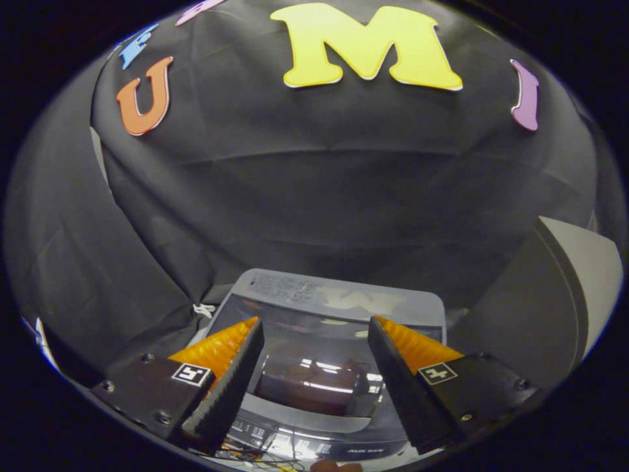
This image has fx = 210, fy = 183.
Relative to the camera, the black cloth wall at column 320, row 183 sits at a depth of 314 mm.
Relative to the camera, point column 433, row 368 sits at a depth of 64 mm.
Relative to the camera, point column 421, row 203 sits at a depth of 300 mm.
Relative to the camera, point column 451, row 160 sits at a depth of 234 mm.
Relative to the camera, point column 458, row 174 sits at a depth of 246 mm.
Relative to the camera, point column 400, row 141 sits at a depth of 234 mm.
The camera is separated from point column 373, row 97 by 194 mm.
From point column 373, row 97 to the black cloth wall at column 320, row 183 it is 169 mm.
